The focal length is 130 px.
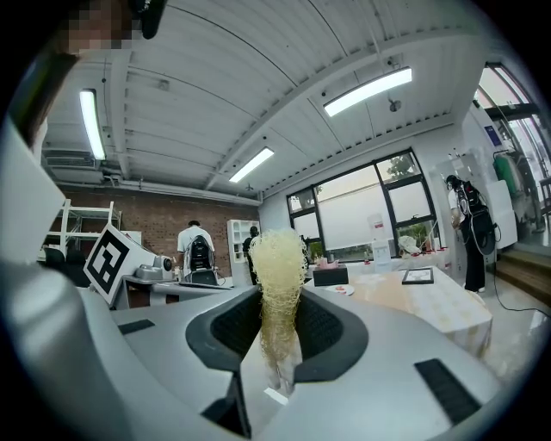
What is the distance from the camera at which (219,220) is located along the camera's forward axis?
347.6cm

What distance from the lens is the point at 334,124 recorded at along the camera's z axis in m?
1.876

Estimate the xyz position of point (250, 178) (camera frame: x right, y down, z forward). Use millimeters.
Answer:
(-772, -1178, 3444)

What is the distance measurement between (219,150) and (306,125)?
65.44 inches

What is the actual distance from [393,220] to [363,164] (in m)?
1.469

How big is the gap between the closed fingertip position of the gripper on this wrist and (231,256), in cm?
361.9

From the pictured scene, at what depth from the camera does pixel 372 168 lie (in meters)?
2.527

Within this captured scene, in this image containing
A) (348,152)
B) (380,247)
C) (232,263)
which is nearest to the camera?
(380,247)

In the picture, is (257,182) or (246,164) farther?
(257,182)

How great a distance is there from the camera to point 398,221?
84.05 inches

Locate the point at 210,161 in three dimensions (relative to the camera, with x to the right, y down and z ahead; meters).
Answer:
(-1.423, -1.261, 2.413)

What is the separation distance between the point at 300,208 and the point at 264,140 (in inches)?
86.74

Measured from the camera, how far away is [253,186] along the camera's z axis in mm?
3953

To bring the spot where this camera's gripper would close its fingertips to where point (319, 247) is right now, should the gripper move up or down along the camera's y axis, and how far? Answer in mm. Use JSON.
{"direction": "down", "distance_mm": 653}

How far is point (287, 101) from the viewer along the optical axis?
1288 millimetres

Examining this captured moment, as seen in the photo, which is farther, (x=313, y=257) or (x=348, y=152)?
(x=313, y=257)

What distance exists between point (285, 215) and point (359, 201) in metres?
2.086

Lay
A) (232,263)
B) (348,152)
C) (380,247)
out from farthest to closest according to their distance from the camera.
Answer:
(232,263) > (348,152) > (380,247)

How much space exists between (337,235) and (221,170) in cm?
307.7

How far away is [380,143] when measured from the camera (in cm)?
206.2

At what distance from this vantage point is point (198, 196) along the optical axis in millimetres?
2948

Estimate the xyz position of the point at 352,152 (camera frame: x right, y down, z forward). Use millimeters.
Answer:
(1678, -1542, 2490)

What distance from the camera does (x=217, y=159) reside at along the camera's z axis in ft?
7.920

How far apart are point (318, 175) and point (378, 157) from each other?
155.3cm

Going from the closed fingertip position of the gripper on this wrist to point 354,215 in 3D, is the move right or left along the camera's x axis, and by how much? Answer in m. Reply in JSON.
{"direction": "right", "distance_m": 1.809}

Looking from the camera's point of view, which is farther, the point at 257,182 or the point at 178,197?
the point at 257,182

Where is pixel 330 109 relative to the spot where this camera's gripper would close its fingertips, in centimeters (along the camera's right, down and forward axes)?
(64.4, -141.8, 112.7)
